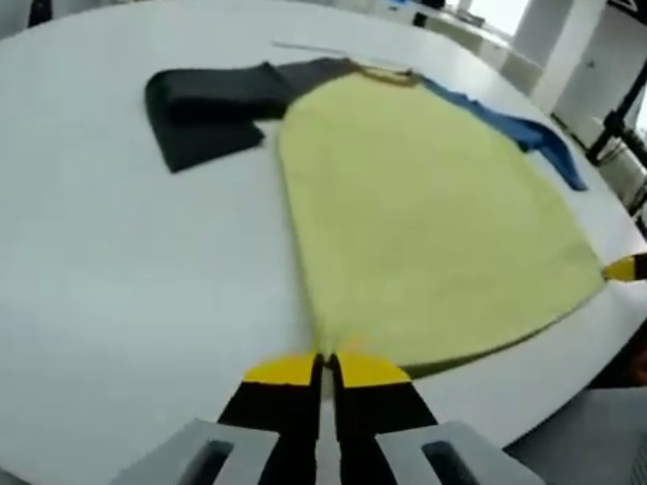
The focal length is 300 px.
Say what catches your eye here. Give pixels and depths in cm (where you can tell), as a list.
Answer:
- white table [41,260]
- dark sleeve [205,118]: 24.6 cm
- garment [425,218]: 22.6 cm

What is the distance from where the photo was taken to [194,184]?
7.98 inches

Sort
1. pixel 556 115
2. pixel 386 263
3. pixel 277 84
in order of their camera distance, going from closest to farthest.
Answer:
pixel 386 263 → pixel 277 84 → pixel 556 115

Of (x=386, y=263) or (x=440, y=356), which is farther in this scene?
(x=386, y=263)

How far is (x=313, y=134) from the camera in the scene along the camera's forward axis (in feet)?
0.85

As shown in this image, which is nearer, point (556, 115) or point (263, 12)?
point (263, 12)

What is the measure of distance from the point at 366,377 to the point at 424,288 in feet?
0.35

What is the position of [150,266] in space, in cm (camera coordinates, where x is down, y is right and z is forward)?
(1.5, -10.2, 15.7)

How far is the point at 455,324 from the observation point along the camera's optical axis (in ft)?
0.57

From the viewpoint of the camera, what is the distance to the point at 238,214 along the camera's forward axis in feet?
0.64

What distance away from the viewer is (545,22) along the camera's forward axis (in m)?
2.42

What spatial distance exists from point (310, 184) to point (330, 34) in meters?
0.50

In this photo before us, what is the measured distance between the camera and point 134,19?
49.2 cm

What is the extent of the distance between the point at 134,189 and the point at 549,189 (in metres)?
0.46

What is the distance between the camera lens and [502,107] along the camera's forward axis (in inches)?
19.73

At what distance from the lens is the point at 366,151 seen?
26.2 centimetres

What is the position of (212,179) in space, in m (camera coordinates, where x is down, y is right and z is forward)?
(-0.045, -0.082, 0.209)

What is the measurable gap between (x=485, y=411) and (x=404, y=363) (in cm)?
6.6
